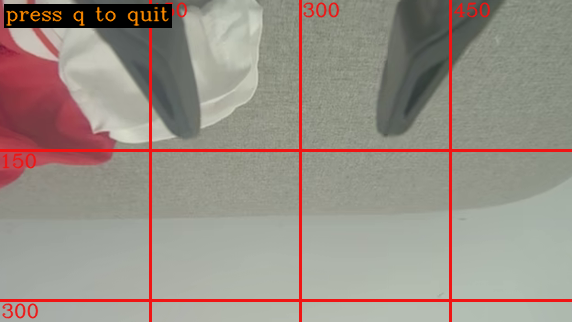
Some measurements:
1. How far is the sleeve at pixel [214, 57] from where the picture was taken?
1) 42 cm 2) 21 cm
2
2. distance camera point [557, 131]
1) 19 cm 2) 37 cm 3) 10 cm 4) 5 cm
2
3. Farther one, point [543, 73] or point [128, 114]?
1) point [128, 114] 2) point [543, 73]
2
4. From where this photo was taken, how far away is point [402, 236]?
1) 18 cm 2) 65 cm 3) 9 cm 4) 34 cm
2
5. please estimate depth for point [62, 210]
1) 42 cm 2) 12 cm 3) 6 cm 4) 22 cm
1
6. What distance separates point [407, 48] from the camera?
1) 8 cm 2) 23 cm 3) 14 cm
1
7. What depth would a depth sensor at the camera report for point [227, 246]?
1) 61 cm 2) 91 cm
1
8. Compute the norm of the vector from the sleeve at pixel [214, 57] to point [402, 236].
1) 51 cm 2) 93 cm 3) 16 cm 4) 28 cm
1
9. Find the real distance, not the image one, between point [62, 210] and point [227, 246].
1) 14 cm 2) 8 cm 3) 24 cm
3
